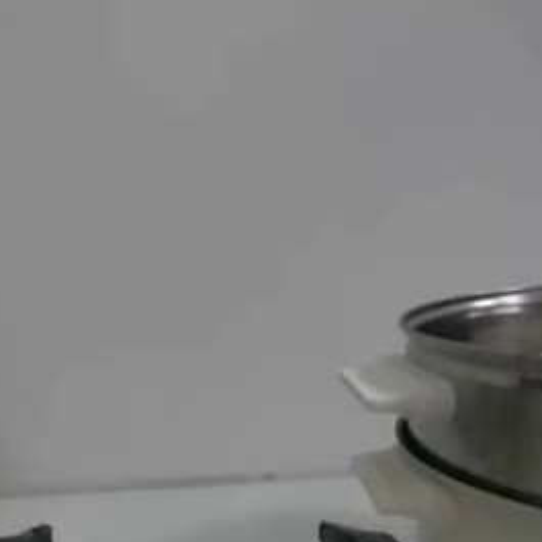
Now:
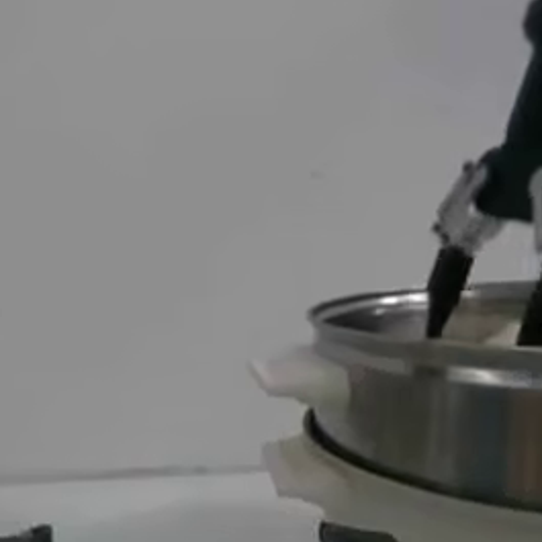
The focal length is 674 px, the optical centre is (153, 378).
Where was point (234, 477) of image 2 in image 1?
[304, 482]
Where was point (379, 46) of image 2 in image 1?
[447, 37]
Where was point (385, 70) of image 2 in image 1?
[454, 62]
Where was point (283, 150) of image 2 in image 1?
[348, 149]
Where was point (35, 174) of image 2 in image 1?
[98, 184]
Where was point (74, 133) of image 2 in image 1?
[136, 142]
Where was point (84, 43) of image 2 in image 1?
[144, 51]
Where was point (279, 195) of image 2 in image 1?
[345, 195]
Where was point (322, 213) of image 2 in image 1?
[389, 212]
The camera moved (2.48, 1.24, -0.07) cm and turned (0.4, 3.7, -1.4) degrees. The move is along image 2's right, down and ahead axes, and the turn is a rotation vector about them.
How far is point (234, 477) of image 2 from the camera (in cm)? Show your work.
In image 1: (304, 482)
Lens distortion: small
Corrected for the turn = (304, 482) rotated by (-0.4, -3.7, 1.4) degrees = (256, 489)
Disparity in x = 256 - 234 = 22 px
Pixels from centre = 256 - 153 = 103 px
Depth = (focal length × move right - pixels from centre × move ahead) / disparity = (674 × 2.48 - 103 × (-0.07)) / 22 = (1671.52 - (-7.21)) / 22 = 1678.73 / 22 = 76.3 cm
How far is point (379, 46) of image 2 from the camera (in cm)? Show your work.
In image 1: (447, 37)
Lens distortion: small
Corrected for the turn = (447, 37) rotated by (-0.4, -3.7, 1.4) degrees = (404, 58)
Disparity in x = 404 - 379 = 25 px
Pixels from centre = 404 - 153 = 251 px
Depth = (focal length × move right - pixels from centre × move ahead) / disparity = (674 × 2.48 - 251 × (-0.07)) / 25 = (1671.52 - (-17.57)) / 25 = 1689.09 / 25 = 67.6 cm
